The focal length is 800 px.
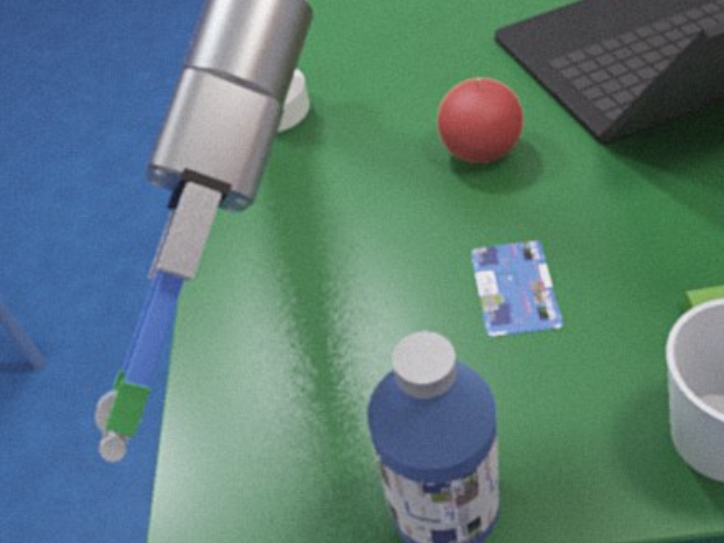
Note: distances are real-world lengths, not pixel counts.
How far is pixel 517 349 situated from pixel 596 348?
55 mm

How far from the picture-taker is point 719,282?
586 mm

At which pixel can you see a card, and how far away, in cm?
(515,288), 60.7 cm

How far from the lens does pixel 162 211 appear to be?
6.896ft

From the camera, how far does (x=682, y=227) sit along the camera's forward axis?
62.5 cm

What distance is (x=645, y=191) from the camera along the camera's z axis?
0.66 meters

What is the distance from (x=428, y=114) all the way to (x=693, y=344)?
0.36 m

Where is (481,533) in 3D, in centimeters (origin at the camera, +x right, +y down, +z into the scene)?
(7.0, 15.3, 47.3)

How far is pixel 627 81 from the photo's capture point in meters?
0.73

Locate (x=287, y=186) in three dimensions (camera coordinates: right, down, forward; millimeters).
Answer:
(-67, -76, 722)

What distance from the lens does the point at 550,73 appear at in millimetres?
760

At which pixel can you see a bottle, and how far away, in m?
(436, 448), 0.397 m

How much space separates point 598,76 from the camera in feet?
2.44

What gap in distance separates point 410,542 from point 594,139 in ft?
1.30

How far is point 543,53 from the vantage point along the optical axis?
30.80 inches

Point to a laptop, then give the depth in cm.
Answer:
(667, 12), 80.0 cm
